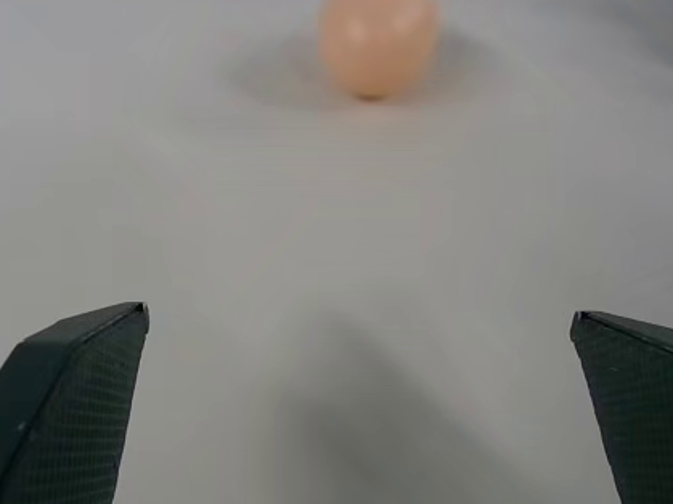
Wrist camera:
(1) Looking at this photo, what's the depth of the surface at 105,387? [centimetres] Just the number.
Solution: 8.0
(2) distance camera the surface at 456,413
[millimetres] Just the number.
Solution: 131
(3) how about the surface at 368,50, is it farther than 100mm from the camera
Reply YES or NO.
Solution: YES
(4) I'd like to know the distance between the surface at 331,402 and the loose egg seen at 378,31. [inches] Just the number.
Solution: 5.1
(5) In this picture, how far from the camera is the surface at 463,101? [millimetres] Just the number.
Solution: 218
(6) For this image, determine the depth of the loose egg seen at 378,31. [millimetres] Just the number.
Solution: 210
